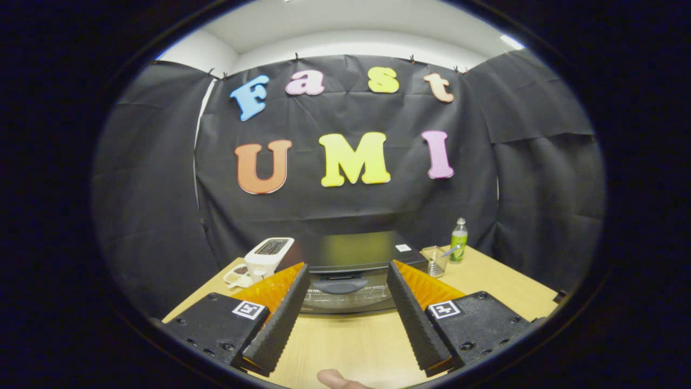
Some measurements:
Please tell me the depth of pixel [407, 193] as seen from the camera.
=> 84.8 centimeters, roughly.
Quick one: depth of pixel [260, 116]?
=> 78.3 centimeters or so.
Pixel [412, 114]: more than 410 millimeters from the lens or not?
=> Yes
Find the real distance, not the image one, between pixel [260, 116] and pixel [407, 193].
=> approx 94.1 centimeters
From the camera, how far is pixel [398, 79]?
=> About 84.8 centimeters.
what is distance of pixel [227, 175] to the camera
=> 74.3 centimeters, roughly.
